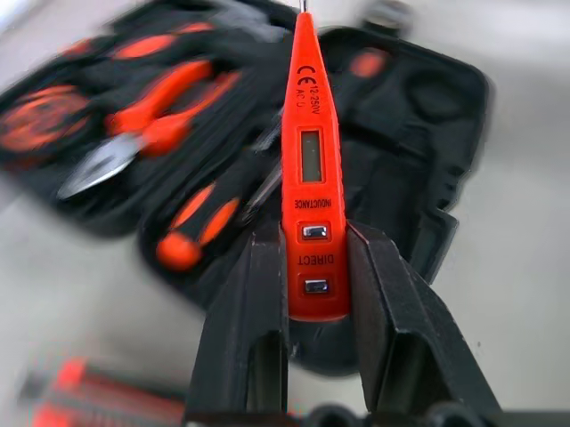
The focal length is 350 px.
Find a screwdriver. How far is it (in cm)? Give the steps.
Location: (306, 160)
Endpoints: (281, 163), (340, 160)
Size in pixels = √((340 - 281)² + (163 - 160)²) = 59 px
Real size ≈ 1.7 cm
Depth = focal length · real size / size in pixels = 350 · 1.7 / 59 = 10.1 cm
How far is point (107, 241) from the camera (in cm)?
18.4
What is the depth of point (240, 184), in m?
0.201
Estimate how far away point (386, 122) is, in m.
0.232
